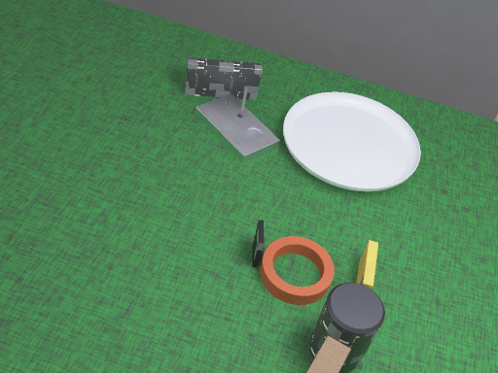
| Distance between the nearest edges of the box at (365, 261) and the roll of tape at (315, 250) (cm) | 3.8 |
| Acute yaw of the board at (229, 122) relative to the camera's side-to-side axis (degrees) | 52 |
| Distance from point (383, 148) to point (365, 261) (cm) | 30.3 |
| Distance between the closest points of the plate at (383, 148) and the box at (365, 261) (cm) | 12.9 |
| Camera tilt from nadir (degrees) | 44 |
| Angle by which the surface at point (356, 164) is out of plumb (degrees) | 90 |
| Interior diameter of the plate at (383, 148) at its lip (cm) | 24.2 |
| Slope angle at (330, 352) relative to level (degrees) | 0 |
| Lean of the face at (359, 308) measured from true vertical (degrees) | 90 |
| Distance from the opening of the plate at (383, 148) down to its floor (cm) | 2.0 |
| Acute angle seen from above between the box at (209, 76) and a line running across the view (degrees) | 4 |
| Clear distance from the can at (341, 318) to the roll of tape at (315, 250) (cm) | 3.9 |
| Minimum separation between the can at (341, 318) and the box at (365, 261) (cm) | 4.5 |
